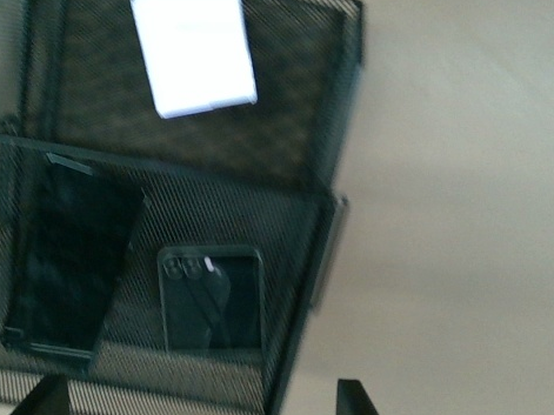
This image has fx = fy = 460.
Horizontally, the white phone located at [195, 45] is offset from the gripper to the left.
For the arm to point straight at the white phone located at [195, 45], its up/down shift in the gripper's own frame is 7 in up.
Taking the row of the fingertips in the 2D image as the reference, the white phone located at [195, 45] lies above it.
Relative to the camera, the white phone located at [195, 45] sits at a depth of 16 in.
